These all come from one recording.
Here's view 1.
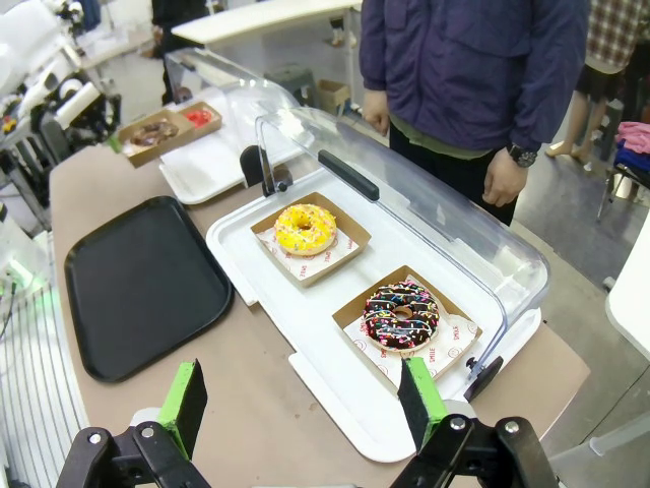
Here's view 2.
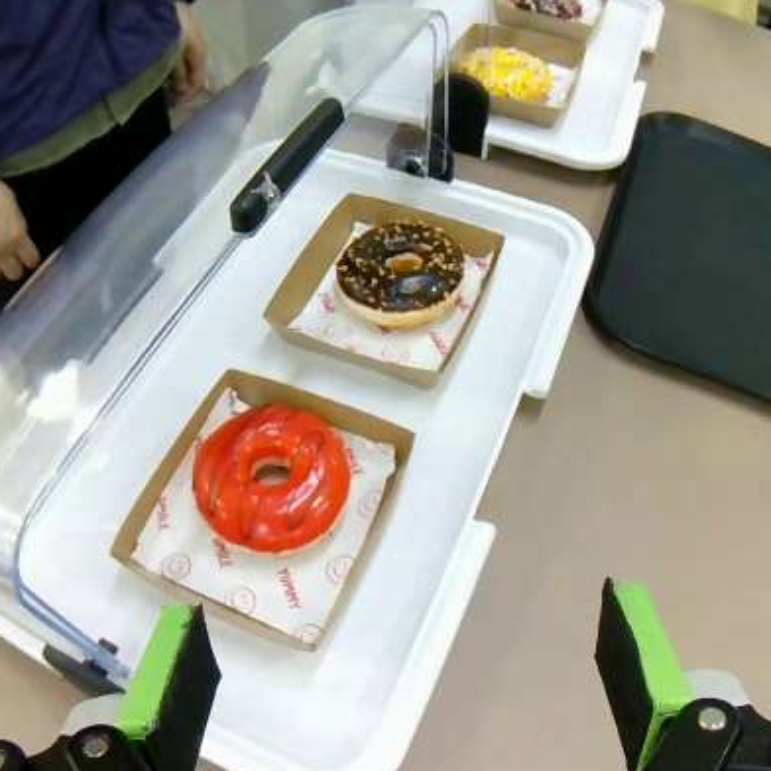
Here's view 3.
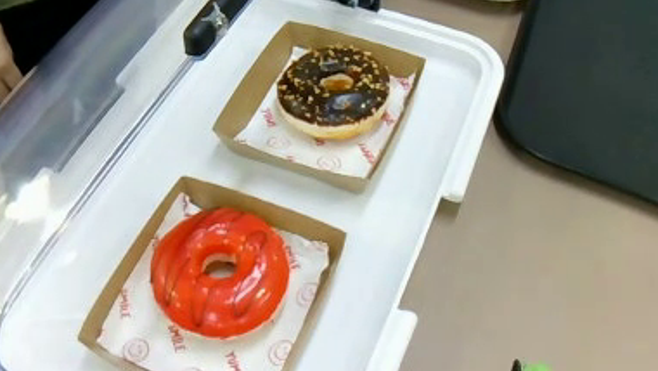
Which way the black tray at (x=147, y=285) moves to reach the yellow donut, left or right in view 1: right.
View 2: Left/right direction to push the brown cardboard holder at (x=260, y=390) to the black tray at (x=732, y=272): right.
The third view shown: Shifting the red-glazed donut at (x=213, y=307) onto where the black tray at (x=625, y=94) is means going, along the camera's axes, 366 mm to the right, 176 mm up and 145 mm forward.
